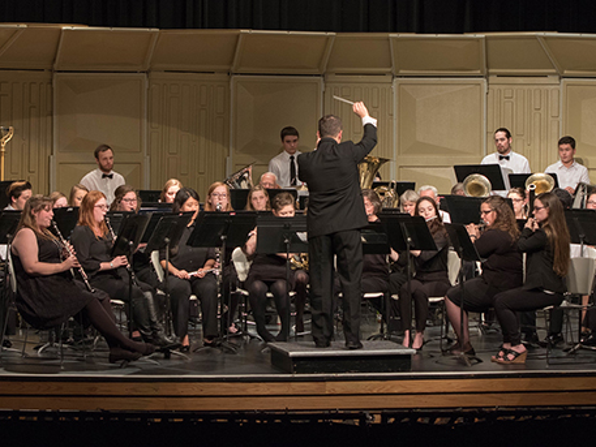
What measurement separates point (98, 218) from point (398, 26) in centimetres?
995

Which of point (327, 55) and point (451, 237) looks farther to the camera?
point (327, 55)

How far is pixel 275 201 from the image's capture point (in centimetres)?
1220

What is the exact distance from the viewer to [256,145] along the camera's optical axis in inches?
825

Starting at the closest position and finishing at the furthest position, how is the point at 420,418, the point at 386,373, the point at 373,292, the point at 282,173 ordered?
the point at 420,418 < the point at 386,373 < the point at 373,292 < the point at 282,173

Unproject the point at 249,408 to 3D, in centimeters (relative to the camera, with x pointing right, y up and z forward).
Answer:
(-28, -107, 952)

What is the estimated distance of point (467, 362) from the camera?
1044 cm

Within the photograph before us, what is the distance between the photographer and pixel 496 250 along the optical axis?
35.9ft

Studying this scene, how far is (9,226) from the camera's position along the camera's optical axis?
10729 mm

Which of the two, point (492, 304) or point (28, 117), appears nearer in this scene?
point (492, 304)

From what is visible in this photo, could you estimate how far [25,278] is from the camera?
10.3 m

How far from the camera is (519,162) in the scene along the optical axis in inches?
708

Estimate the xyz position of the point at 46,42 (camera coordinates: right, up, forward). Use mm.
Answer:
(-3078, 2217, 20163)

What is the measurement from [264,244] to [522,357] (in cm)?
185

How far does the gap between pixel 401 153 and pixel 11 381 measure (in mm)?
12098

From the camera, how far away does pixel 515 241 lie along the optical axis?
1095 cm

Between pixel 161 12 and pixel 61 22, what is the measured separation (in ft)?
4.05

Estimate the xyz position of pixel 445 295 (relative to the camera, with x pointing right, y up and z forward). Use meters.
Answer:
(1.03, -0.50, 11.57)

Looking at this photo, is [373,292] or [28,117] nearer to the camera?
[373,292]

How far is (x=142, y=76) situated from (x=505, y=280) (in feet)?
34.1

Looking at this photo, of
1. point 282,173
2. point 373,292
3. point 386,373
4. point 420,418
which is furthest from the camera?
point 282,173

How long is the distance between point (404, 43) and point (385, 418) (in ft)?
50.4

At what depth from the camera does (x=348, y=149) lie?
9.43 meters
